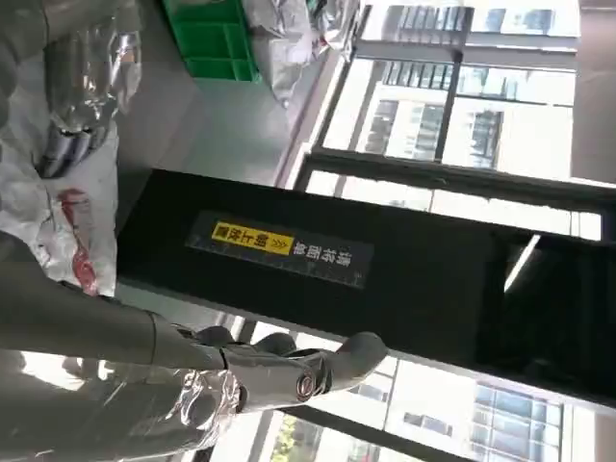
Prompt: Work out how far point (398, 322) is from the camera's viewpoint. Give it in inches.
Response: Estimated at 15.3 in.

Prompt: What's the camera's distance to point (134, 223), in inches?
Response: Point (134, 223) sits about 19.2 in away.

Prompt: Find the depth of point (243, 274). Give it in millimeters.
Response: About 436 mm.

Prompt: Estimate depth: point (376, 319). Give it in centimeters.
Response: Roughly 39.4 cm.

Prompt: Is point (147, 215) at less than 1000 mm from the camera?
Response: Yep.

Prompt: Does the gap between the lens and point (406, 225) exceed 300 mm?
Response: Yep.

